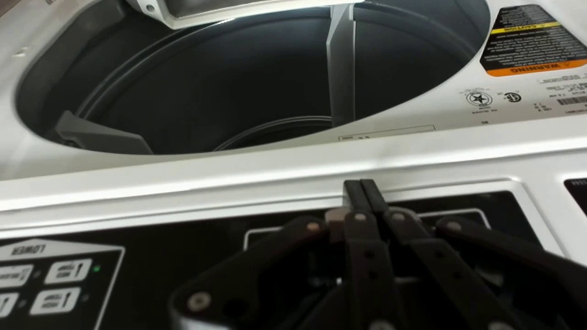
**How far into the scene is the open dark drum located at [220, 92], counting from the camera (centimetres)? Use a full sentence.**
The depth of the open dark drum located at [220, 92] is 79.7 cm.

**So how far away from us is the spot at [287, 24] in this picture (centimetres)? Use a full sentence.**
From where the picture was taken, the spot at [287, 24] is about 70.9 cm away.

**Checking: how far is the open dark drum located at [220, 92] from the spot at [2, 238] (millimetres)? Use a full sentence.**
Going straight from the open dark drum located at [220, 92] to the spot at [2, 238] covers 636 mm.

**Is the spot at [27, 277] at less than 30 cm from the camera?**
Yes

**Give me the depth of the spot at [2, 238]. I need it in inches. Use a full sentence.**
Measured from the camera, the spot at [2, 238] is 7.9 in away.

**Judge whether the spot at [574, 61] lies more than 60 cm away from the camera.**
No

